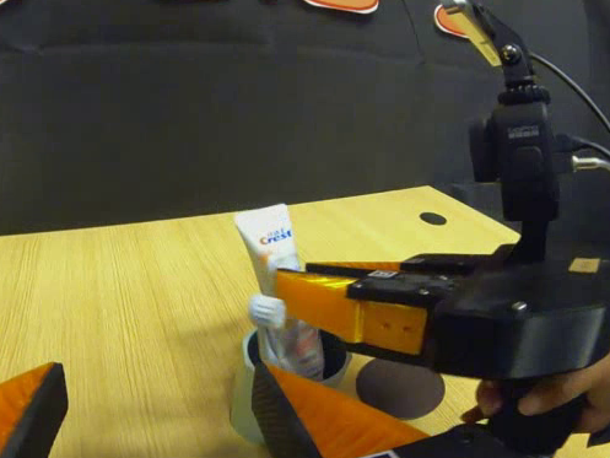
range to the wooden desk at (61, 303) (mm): 412
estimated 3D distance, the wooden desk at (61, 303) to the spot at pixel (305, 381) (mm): 405
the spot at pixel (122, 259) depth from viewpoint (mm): 529
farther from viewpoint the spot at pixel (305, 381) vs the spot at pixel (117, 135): spot at pixel (117, 135)
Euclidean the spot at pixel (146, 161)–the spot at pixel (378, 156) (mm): 484
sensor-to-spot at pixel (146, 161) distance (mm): 561
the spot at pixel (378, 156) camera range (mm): 815
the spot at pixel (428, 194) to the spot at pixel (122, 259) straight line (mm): 747
